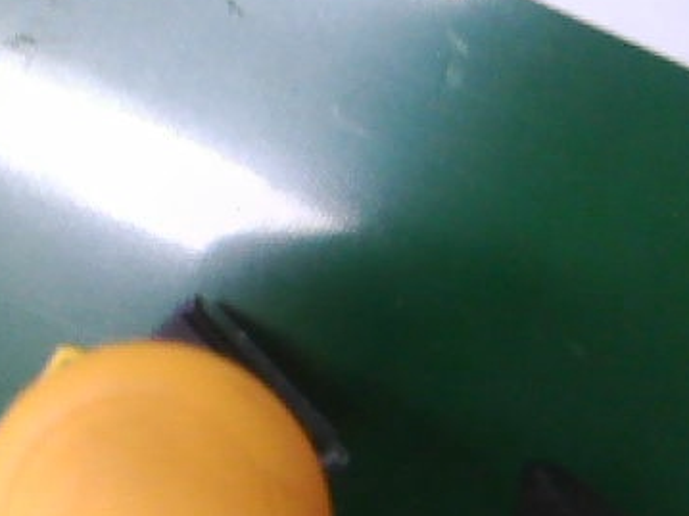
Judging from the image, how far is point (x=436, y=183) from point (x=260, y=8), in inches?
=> approximately 1.7 inches
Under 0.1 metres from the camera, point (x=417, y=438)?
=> no
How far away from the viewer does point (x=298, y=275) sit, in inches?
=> approximately 6.7 inches
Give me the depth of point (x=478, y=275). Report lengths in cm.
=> approximately 17.1 centimetres
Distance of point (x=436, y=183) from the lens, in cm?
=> approximately 17.1 centimetres
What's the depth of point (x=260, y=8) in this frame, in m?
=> approximately 0.170 metres
